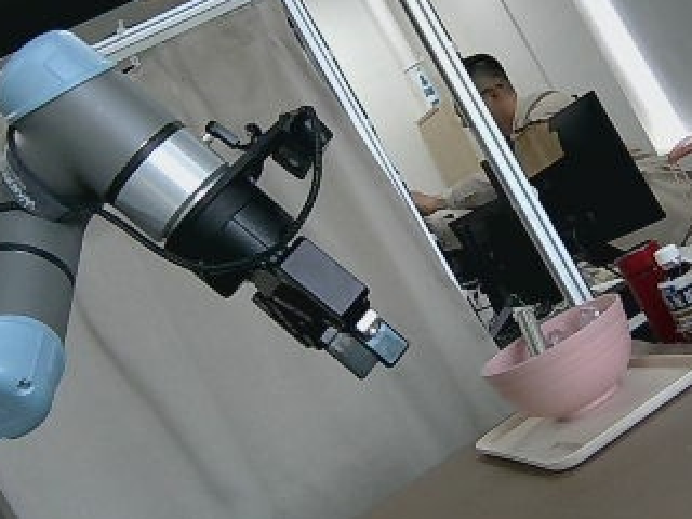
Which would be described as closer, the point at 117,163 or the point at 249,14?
the point at 117,163

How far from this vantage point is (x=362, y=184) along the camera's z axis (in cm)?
200.9

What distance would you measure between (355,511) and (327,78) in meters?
0.85

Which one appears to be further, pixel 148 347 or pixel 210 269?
pixel 148 347

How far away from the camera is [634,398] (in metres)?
1.11

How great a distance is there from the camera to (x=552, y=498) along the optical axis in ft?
3.16

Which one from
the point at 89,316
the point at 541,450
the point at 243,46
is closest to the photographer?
the point at 541,450

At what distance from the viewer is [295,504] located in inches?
75.27

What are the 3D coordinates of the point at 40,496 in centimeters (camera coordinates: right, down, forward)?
(-52.7, 41.2, 185.0)

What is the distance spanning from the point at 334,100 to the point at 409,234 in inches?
12.33

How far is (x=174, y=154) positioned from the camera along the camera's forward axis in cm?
68.6

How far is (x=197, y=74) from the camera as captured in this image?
202.0 centimetres

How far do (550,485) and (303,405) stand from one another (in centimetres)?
97.3

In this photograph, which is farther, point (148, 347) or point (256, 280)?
point (148, 347)

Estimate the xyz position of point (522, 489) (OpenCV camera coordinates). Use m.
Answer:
(0.185, 0.242, 1.045)

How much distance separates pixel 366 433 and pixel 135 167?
1.34 m

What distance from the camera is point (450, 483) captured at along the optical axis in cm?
123.8

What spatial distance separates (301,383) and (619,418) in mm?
947

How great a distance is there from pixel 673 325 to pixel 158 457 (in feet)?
3.35

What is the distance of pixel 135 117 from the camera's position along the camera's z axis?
69.4 cm

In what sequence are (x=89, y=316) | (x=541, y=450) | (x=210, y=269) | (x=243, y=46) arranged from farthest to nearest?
(x=243, y=46) > (x=89, y=316) > (x=541, y=450) > (x=210, y=269)

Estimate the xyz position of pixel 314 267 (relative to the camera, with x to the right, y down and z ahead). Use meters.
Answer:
(-0.020, 0.005, 0.665)

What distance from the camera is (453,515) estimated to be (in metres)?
1.10
